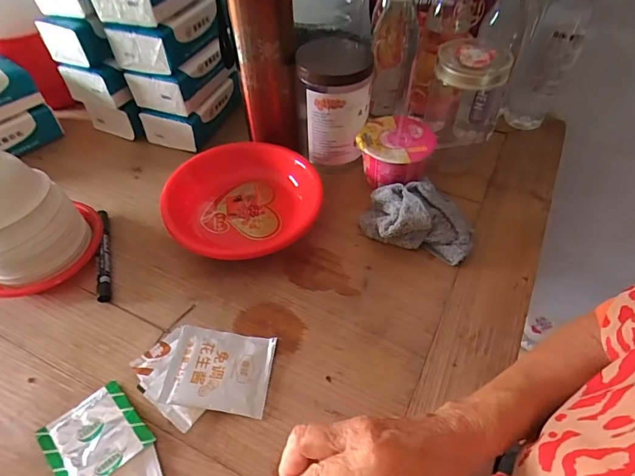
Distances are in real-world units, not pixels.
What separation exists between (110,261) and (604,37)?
69.8 centimetres

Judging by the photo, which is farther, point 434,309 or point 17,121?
point 17,121

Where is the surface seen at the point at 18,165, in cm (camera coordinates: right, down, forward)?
(-31.4, -7.6, 43.6)

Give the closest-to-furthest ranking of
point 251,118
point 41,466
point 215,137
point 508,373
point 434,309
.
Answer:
point 508,373
point 41,466
point 434,309
point 251,118
point 215,137

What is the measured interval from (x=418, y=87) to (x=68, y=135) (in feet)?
1.822

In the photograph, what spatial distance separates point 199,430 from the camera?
1.227ft

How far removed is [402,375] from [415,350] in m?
0.031

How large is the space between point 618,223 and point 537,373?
56.9 cm

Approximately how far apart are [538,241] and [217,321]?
39.6 centimetres

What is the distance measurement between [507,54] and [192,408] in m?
0.535

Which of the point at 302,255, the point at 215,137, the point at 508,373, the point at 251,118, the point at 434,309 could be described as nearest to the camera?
the point at 508,373

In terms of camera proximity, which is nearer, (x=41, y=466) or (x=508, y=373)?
(x=508, y=373)

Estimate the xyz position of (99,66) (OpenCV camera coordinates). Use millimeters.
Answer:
(-297, -234, 565)

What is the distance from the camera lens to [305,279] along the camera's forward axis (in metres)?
0.477

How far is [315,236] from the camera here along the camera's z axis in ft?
1.687

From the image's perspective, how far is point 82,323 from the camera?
44.5 centimetres

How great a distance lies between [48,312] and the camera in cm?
45.4

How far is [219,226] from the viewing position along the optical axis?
51.4 cm

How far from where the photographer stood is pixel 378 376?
1.331ft

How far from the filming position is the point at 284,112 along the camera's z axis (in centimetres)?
56.7

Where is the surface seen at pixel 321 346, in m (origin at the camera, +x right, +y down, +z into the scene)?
(0.004, 0.112, 0.425)

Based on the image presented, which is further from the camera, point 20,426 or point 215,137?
point 215,137

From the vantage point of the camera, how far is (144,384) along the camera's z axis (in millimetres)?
389
